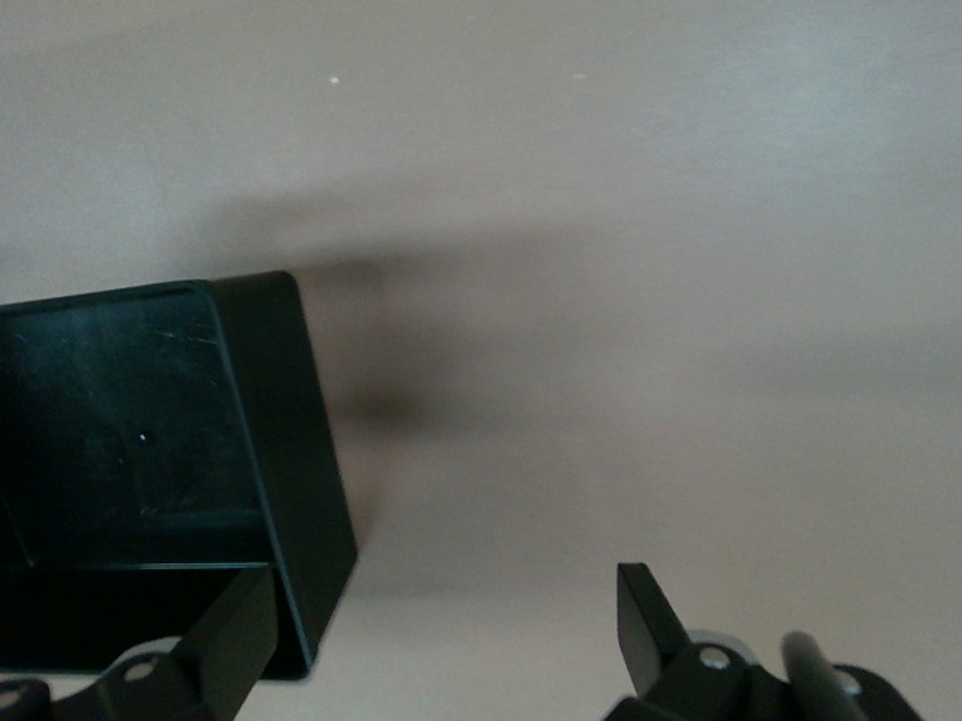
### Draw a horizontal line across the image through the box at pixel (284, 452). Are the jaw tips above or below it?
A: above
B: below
B: below

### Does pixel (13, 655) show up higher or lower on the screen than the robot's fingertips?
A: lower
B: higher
A: lower

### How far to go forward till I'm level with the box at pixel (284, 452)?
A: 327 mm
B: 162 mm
B: 162 mm

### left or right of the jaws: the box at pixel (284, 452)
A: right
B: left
B: left

